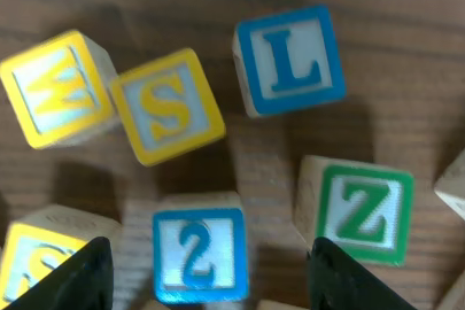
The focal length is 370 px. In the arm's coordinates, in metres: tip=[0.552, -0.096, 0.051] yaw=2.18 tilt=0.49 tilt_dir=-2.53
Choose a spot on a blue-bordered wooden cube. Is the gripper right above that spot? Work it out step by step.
Blue-bordered wooden cube: pixel (285, 45)
Where the gripper would land: (204, 236)
Error right in the picture ≈ 0.025 m
Error up in the picture ≈ 0.060 m
Picture right, in the arm's axes = (cos(yaw), sin(yaw)) = (cos(2.18), sin(2.18)) = (-0.572, 0.820)
Picture up, in the arm's axes = (-sin(yaw), cos(yaw)) = (-0.820, -0.572)
Move = error right × picture right + error up × picture up = 0.025 × (-0.572, 0.820) + 0.060 × (-0.820, -0.572) = (-0.064, -0.014) m
Target = tip + move = (0.552, -0.096) + (-0.064, -0.014) = (0.488, -0.110) m
Distance to move = √((-0.064)² + (-0.014)²) = 0.066 m
Lined up (within 0.02 m)? 0.066 ≥ 0.02, so no
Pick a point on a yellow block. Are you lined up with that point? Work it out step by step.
Yellow block: pixel (162, 93)
Where the gripper would land: (204, 236)
Error right in the picture ≈ -0.014 m
Error up in the picture ≈ 0.045 m
Picture right, in the arm's axes = (cos(yaw), sin(yaw)) = (cos(2.18), sin(2.18)) = (-0.572, 0.820)
Picture up, in the arm's axes = (-sin(yaw), cos(yaw)) = (-0.820, -0.572)
Move = error right × picture right + error up × picture up = -0.014 × (-0.572, 0.820) + 0.045 × (-0.820, -0.572) = (-0.029, -0.037) m
Target = tip + move = (0.552, -0.096) + (-0.029, -0.037) = (0.523, -0.133) m
Distance to move = √((-0.029)² + (-0.037)²) = 0.047 m
Lined up (within 0.02 m)? 0.047 ≥ 0.02, so no
